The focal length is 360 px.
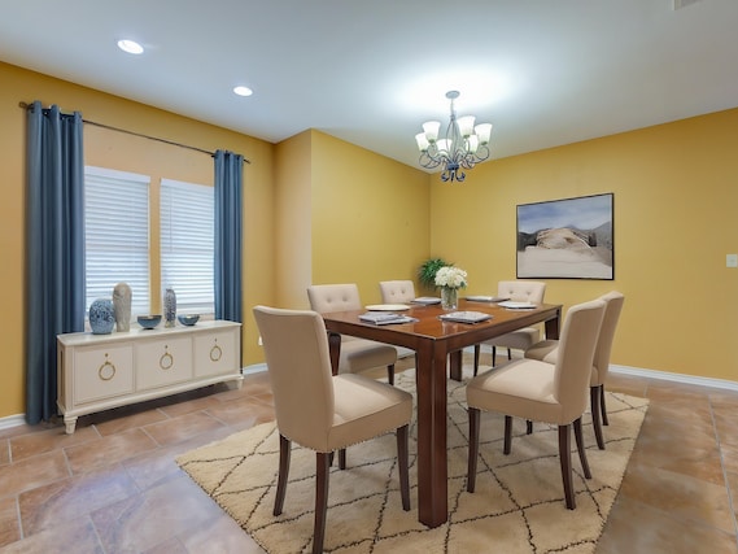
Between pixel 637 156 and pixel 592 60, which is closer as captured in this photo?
pixel 592 60

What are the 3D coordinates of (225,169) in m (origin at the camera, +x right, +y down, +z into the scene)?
(-1.47, -1.10, 3.70)

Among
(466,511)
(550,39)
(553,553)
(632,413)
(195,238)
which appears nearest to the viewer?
(553,553)

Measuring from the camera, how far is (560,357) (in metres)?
1.58

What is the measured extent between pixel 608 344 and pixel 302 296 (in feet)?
9.00

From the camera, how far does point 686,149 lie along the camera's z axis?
344 cm

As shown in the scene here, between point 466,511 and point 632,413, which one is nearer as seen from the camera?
point 466,511

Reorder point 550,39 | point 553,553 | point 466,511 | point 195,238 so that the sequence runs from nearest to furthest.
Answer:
1. point 553,553
2. point 466,511
3. point 550,39
4. point 195,238

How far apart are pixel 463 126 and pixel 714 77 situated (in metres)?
1.88

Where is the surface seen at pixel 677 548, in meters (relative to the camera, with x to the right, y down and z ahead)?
(1.20, 1.05, 1.38)

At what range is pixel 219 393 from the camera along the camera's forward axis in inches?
129

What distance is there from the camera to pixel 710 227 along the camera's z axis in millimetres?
3346

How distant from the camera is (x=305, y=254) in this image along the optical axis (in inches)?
150

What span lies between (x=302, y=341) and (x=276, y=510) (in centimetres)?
83

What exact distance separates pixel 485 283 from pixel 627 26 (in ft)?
10.3

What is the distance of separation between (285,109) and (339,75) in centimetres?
78

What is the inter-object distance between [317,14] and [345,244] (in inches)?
90.9

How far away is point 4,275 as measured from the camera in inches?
101

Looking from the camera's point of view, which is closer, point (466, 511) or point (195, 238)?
point (466, 511)

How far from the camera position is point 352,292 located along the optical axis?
3.11 metres

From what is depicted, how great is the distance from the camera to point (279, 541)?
145 centimetres

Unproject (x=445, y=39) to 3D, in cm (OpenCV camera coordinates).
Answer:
(48, -148, 225)

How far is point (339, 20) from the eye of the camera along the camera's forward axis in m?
2.11
